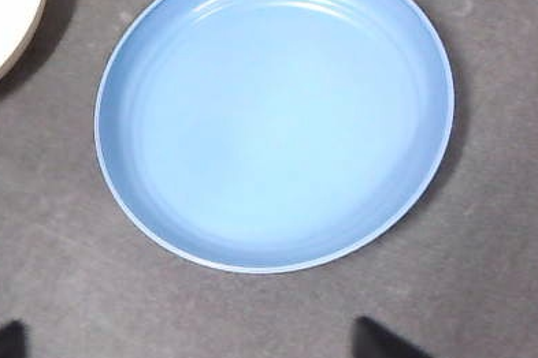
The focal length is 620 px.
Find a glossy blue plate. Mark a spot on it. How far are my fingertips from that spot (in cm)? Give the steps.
Where the fingertips would meet: at (193, 338), depth ≈ 12.3 cm
Glossy blue plate: at (275, 111), depth ≈ 37.0 cm
Forward = object depth - fingertip depth = 37.0 - 12.3 = 24.7 cm
Right of the fingertips ≈ 5.1 cm
Down from the fingertips ≈ -7.7 cm
Distance = √(forward² + right² + down²) = √(24.7² + 5.1² + (-7.7)²) = 26.4 cm
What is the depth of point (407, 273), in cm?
32.4
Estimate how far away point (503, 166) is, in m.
0.333
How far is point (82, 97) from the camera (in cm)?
40.6
